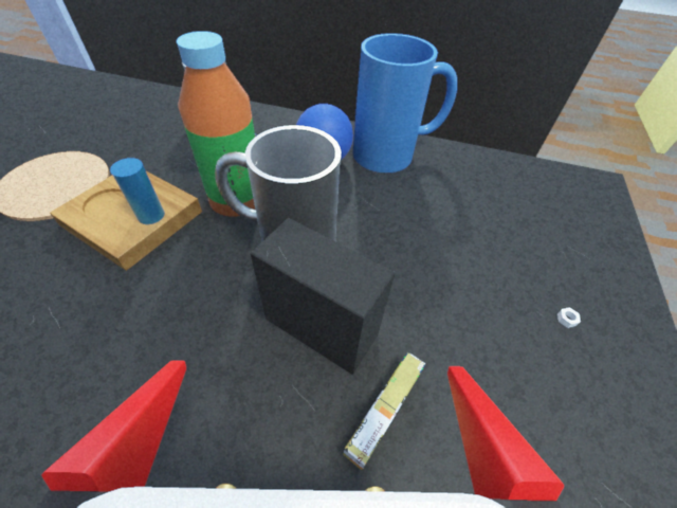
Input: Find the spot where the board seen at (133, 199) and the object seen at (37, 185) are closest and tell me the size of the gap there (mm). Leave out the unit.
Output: 6
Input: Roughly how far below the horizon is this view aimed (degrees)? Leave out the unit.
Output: 51
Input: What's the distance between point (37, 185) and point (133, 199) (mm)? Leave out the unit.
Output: 152
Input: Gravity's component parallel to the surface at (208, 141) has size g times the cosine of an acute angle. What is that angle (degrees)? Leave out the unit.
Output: 0
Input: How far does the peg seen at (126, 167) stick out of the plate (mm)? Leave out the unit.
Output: 52
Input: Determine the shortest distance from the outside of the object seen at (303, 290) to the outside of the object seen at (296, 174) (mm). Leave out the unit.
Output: 14
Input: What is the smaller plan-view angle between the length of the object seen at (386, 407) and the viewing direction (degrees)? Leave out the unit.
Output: 34
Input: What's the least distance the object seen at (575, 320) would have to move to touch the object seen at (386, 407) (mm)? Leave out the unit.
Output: 126
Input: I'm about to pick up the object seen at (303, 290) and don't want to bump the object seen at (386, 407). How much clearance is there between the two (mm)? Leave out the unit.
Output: 24
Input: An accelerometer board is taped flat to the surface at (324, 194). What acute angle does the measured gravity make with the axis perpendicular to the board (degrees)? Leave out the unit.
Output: 90
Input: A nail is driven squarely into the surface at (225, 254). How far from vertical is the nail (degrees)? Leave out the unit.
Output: 0
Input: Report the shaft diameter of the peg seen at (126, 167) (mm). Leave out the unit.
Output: 23
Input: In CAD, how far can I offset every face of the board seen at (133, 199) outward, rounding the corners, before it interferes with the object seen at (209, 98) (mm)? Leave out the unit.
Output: 9
